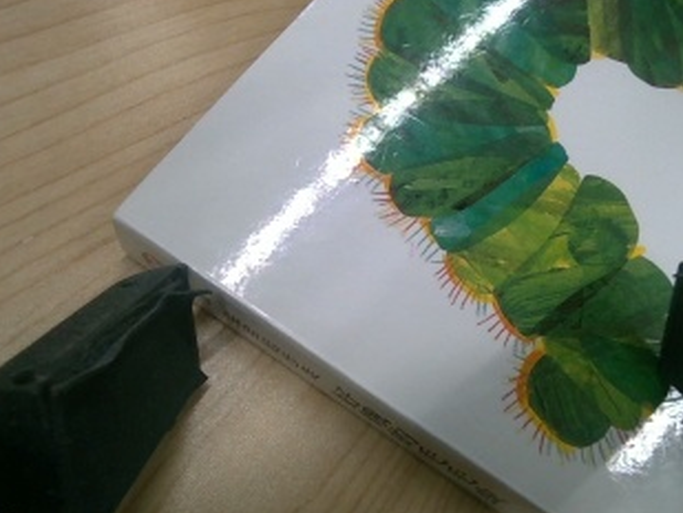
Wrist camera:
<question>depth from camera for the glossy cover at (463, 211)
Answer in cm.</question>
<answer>9</answer>
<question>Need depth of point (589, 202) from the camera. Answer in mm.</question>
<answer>97</answer>
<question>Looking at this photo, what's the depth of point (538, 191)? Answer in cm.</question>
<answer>10</answer>
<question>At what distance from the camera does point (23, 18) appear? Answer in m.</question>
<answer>0.13</answer>
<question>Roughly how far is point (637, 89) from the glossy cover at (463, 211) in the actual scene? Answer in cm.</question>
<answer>6</answer>
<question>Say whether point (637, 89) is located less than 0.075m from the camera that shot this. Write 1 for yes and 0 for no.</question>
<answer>0</answer>
